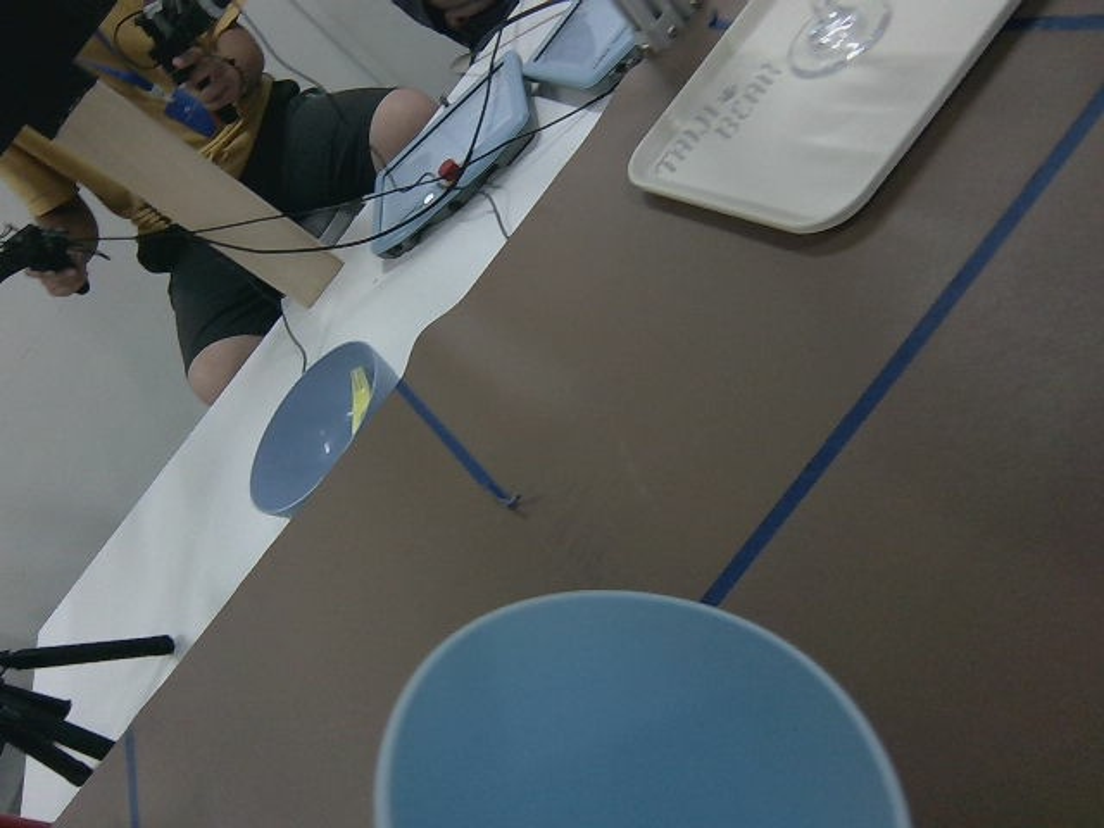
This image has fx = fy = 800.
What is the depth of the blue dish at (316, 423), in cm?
79.6
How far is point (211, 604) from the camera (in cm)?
95.9
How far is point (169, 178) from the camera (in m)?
1.094
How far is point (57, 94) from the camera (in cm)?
99.7
